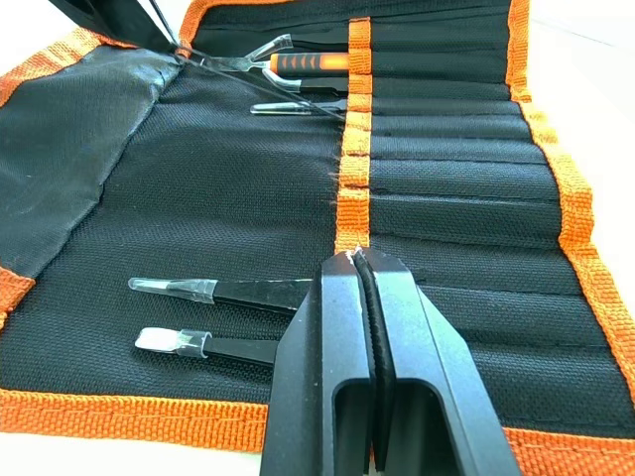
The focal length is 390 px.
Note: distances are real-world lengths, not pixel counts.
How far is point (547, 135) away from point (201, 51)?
0.528 feet

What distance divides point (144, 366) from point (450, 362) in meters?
0.075

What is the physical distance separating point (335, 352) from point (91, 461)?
65 millimetres

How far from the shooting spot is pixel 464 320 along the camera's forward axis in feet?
0.324

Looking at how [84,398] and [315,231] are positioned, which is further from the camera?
[315,231]

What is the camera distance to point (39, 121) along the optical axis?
146 millimetres

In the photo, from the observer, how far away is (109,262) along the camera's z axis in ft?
0.387

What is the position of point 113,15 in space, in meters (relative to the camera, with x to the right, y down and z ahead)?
(-0.074, -0.081, 0.142)

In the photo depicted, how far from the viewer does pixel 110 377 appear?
0.095 meters

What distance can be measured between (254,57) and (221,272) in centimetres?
12.1

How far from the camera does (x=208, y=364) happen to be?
0.096 meters

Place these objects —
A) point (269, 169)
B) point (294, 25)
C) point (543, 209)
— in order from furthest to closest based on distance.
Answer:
point (294, 25)
point (269, 169)
point (543, 209)

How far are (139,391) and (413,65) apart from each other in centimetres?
16.2

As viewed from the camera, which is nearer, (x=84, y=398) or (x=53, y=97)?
(x=84, y=398)

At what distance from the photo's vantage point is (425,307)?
0.231 ft

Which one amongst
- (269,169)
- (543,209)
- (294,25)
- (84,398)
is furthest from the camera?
(294,25)

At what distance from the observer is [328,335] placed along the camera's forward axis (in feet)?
0.208

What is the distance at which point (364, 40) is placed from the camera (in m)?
0.181

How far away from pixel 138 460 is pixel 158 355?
24mm

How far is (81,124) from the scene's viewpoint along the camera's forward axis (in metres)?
0.148

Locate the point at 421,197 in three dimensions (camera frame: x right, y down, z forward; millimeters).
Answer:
(33, -12, 122)

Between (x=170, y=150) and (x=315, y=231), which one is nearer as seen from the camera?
(x=315, y=231)

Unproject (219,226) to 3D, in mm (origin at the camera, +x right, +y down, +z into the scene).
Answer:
(-31, -3, 127)
